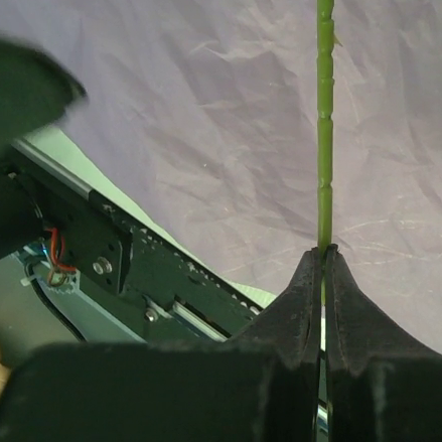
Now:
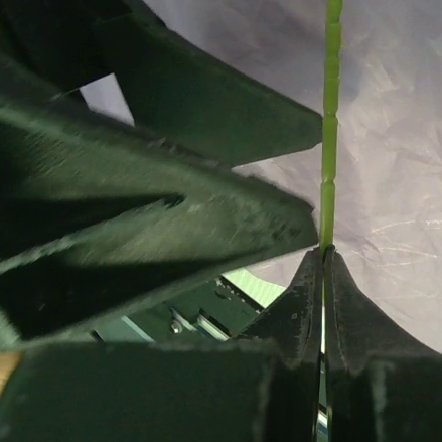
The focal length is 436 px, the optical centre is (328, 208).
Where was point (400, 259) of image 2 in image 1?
[375, 258]
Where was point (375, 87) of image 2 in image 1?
[343, 80]
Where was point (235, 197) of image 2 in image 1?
moved
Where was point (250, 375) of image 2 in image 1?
on the gripper
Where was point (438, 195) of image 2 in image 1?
[412, 195]
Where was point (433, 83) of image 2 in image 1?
[405, 77]
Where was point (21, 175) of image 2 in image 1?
moved
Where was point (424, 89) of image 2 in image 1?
[396, 84]
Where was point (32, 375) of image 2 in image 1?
on the gripper
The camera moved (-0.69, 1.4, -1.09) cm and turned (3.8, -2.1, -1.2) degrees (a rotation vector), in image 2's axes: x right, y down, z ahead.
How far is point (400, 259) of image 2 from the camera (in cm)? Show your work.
Same point in image 1: (375, 258)
Lens distortion: small
Corrected for the turn = (375, 258) rotated by (-3.8, 2.1, 1.2) degrees = (390, 289)
Parallax in y = 289 - 259 = 30 px
Pixels from centre = 289 - 208 = 81 px
Depth = (focal length * move down - pixels from centre * move ahead) / parallax = (436 * 1.4 - 81 * (-1.09)) / 30 = (610.4 - (-88.29)) / 30 = 698.69 / 30 = 23.3 cm
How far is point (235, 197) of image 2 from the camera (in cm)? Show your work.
Same point in image 1: it moved, so can't triangulate
Estimated depth ~ 10.7 cm
